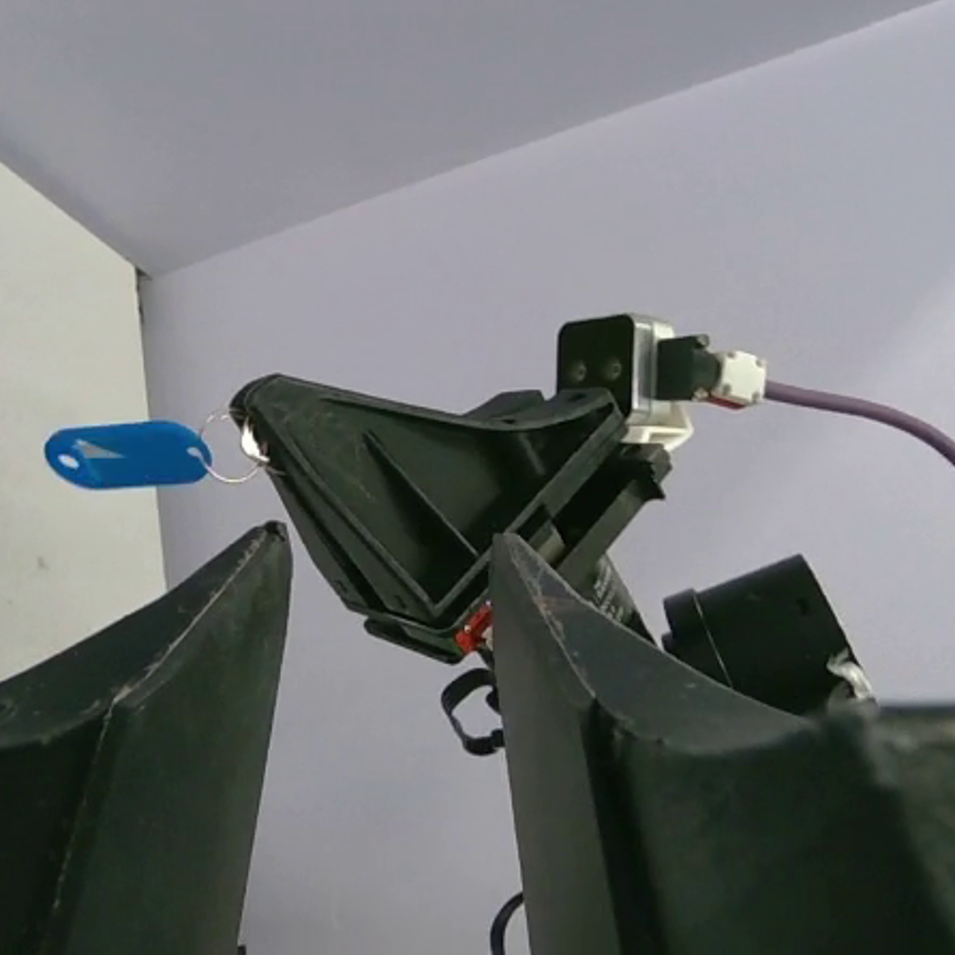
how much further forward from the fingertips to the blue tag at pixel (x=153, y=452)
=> about 5.2 cm
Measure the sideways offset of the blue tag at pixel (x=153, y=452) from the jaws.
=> left by 6.2 cm
